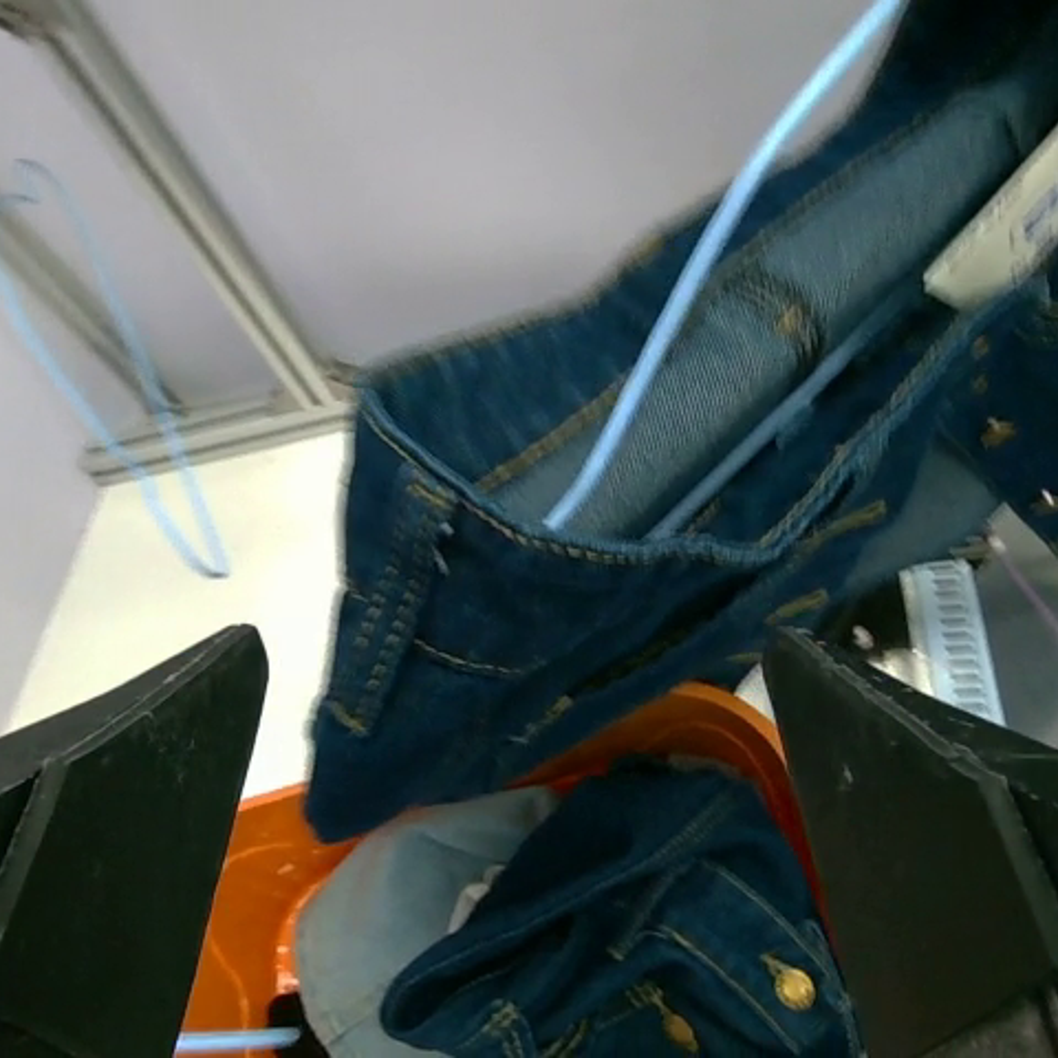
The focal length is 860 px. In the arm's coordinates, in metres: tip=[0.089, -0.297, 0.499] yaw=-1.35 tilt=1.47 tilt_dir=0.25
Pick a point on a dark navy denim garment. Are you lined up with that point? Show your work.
Dark navy denim garment: at (452, 419)
Spot straight below the gripper: (709, 941)
Error right in the image ~ -0.024 m
Error up in the image ~ 0.073 m
Image right, in the arm's axes = (cos(yaw), sin(yaw)) = (cos(-1.35), sin(-1.35)) = (0.219, -0.976)
Image up, in the arm's axes = (-sin(yaw), cos(yaw)) = (0.976, 0.219)
Move = error right * image right + error up * image up = -0.024 * (0.219, -0.976) + 0.073 * (0.976, 0.219) = (0.066, 0.039) m
New position = tip + move = (0.089, -0.297) + (0.066, 0.039) = (0.155, -0.258) m
Length of the move = sqrt(0.066**2 + 0.039**2) = 0.077 m
Lined up (within 0.02 m)? 0.077 >= 0.02, so no
